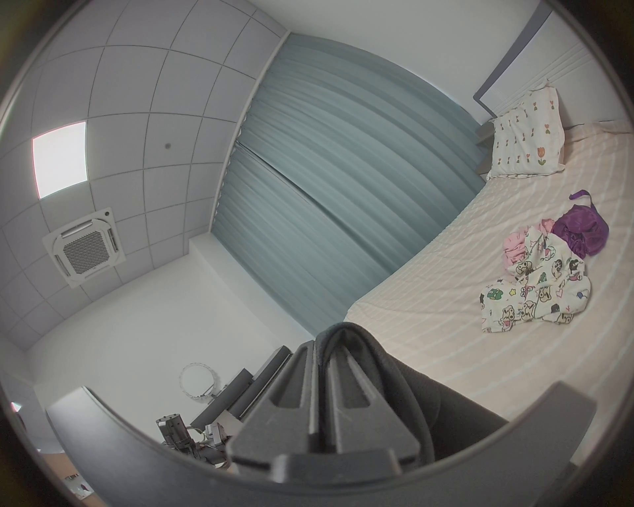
camera distance: the spot at pixel 336,99 less than the spot at pixel 171,321? Format: JSON
Answer: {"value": true}
camera to the spot at pixel 288,253 distance pls
(in m) Format: JSON
Answer: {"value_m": 2.24}
closest to cam between the spot at pixel 282,297 and the spot at pixel 333,308? Format: JSON
Answer: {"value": "spot at pixel 333,308"}
how far away is the spot at pixel 222,305 from the camera in this shot
(in m) Format: JSON
Answer: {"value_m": 2.51}
Please tell me the depth of the spot at pixel 164,226 as seen from the camera. (in m) Format: JSON
Answer: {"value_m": 1.96}
